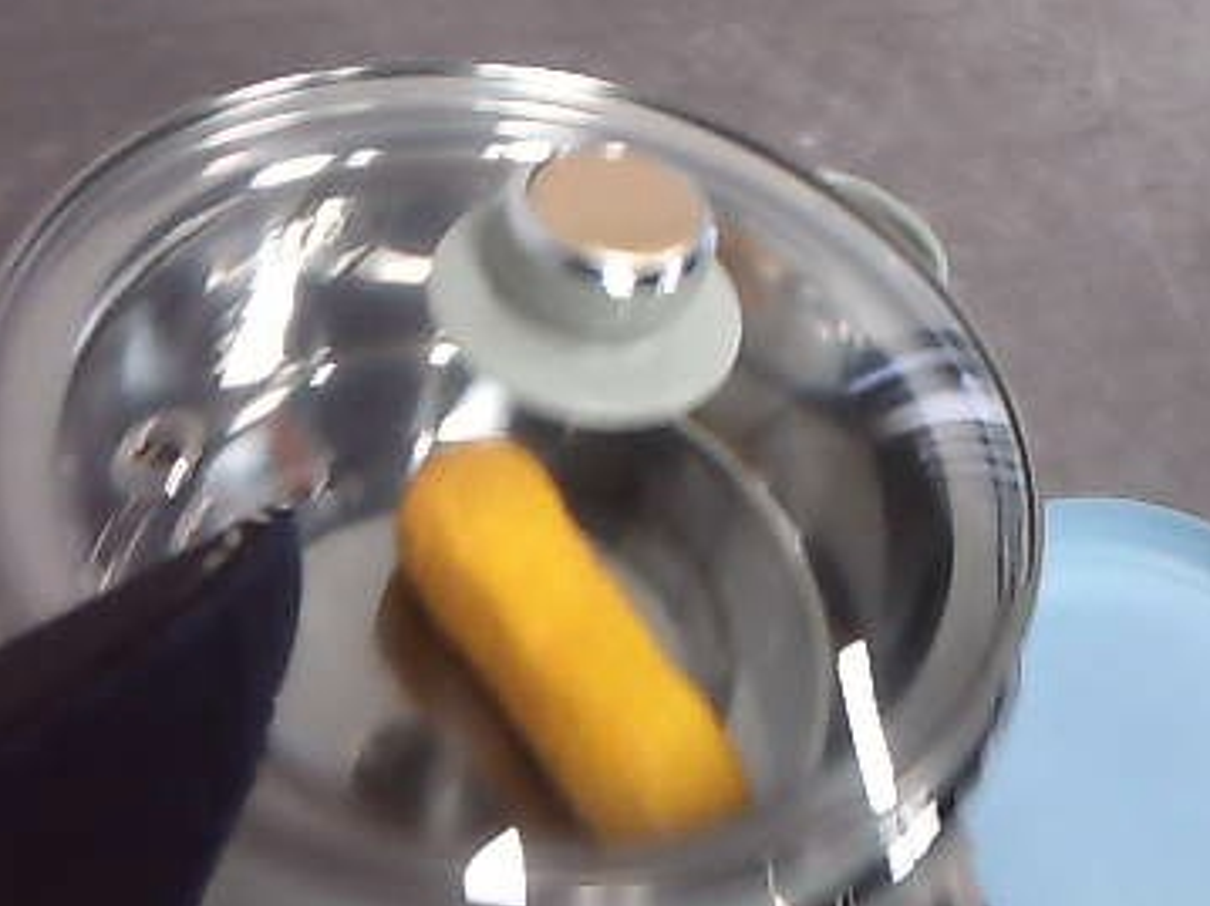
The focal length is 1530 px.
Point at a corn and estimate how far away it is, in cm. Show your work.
Position in the image: (507, 574)
Opposite edges: (495, 697), (628, 604)
Size in pixels = √((628 − 495)² + (697 − 604)²) = 162 px
Real size ≈ 4.0 cm
Depth = focal length × real size / size in pixels = 1530 × 4.0 / 162 = 37.8 cm
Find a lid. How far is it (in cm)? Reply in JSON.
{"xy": [335, 274], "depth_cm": 40.5}
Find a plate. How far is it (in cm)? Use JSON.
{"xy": [1204, 870], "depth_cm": 47.0}
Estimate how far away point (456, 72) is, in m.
0.441
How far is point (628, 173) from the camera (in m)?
0.346
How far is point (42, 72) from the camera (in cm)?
59.3
